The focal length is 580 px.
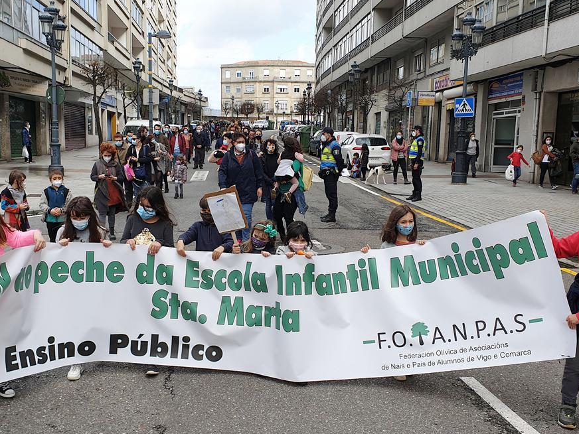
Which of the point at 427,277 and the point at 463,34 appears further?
the point at 463,34

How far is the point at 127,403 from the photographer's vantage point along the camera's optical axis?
4.05m

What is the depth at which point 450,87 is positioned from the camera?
29.2 meters

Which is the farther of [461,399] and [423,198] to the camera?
[423,198]

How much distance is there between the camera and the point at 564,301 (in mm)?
4027

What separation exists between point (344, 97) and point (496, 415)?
50.4 meters

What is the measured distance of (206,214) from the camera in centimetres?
520

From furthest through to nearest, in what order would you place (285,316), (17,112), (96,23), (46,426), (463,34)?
(96,23), (17,112), (463,34), (285,316), (46,426)

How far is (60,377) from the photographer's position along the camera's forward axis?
176 inches

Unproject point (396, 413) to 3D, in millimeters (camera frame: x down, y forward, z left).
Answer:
(1338, 3994, -721)

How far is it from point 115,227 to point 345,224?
460 cm

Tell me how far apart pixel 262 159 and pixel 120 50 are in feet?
134

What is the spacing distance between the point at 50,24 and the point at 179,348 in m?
18.6

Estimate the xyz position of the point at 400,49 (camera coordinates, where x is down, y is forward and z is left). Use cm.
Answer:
(-1073, 3773, -705)

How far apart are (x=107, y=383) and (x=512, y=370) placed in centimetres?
326

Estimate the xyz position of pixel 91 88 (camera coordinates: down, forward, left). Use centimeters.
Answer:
(-870, 3882, 1338)

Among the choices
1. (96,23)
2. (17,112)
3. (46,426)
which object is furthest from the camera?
(96,23)

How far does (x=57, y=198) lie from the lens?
7.46 metres

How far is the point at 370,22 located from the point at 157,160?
106 ft

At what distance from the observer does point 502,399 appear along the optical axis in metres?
4.29

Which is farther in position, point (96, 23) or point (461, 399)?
point (96, 23)

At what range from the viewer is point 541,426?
390 centimetres

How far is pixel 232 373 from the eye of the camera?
15.0 ft
